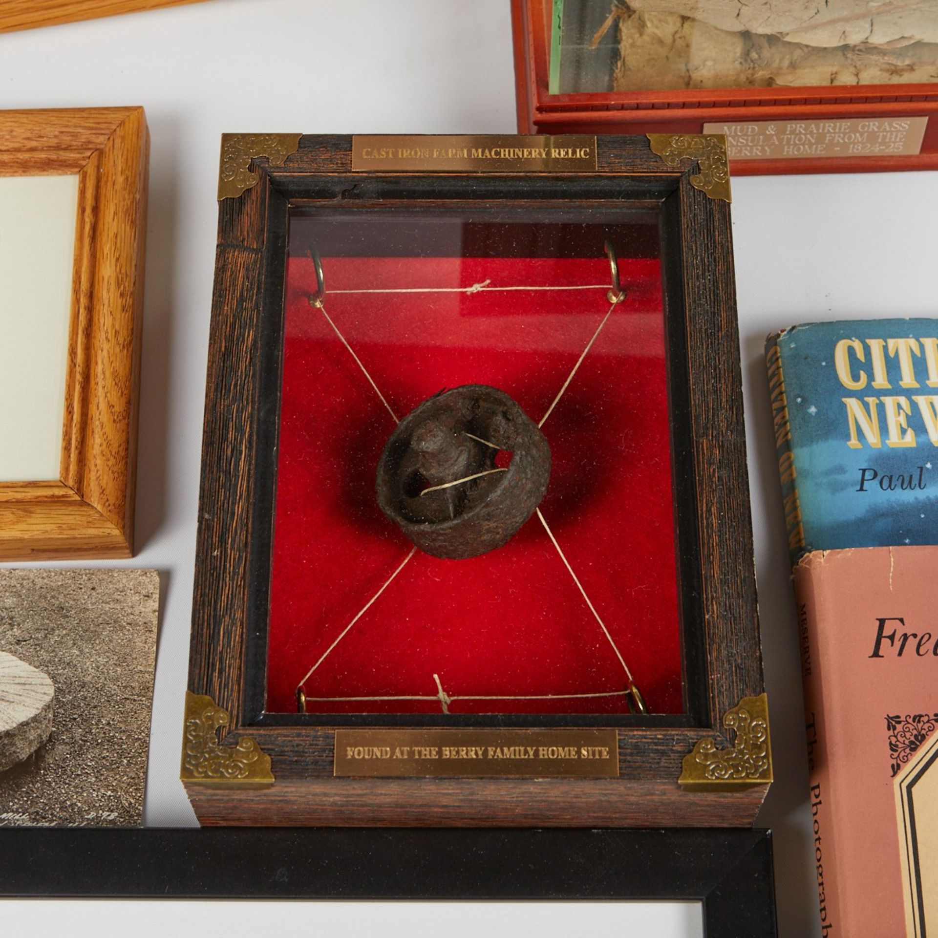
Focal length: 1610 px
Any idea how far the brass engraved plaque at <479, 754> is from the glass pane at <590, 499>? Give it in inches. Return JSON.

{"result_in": 3.9}

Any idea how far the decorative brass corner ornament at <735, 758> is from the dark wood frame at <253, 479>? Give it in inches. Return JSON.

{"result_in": 6.7}

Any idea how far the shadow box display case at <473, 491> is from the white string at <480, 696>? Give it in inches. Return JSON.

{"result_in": 2.7}

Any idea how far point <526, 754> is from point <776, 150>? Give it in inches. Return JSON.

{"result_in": 10.4}

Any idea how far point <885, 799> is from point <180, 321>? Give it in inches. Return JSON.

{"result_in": 12.1}

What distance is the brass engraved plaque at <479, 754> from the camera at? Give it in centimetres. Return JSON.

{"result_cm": 48.1}

